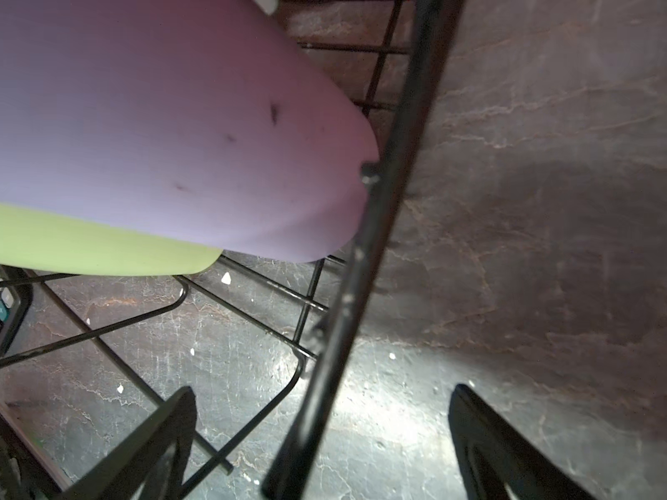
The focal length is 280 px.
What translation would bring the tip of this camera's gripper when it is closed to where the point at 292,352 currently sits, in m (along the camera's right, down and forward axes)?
(-0.022, 0.013, 0.084)

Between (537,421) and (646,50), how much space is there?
15.3 centimetres

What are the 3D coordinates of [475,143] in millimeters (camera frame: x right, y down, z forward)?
(71, -50, 144)

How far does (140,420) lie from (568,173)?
1.104ft

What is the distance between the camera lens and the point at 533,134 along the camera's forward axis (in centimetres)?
13.5

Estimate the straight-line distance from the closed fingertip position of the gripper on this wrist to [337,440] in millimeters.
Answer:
89

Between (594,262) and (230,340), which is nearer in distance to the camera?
(594,262)

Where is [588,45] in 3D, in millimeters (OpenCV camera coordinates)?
(112, -84, 128)

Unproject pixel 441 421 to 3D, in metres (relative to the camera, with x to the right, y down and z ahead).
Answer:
(0.054, 0.080, 0.146)

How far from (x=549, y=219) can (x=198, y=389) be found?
0.243 metres

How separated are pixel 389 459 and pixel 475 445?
0.088 metres

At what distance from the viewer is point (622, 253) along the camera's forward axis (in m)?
0.122

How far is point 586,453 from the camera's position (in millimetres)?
124

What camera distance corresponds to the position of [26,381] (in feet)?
1.059

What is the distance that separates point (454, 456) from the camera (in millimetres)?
143

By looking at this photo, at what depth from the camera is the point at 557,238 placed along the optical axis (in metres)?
0.130

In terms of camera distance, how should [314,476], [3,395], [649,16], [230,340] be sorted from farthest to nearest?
1. [3,395]
2. [230,340]
3. [314,476]
4. [649,16]

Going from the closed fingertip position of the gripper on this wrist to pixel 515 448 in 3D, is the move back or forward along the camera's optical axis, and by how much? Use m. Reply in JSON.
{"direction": "back", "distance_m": 0.026}

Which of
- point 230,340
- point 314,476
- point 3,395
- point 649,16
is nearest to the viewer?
point 649,16

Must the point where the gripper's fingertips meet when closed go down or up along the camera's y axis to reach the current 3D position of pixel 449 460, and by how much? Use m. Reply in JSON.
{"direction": "down", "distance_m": 0.048}

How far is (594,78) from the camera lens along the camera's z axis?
0.416 feet

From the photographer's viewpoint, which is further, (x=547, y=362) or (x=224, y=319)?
(x=224, y=319)

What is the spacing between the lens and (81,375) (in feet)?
0.902

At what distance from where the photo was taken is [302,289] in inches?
7.07

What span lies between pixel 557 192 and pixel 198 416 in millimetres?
259

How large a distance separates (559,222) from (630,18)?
3.28 inches

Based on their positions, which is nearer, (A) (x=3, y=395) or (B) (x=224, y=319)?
(B) (x=224, y=319)
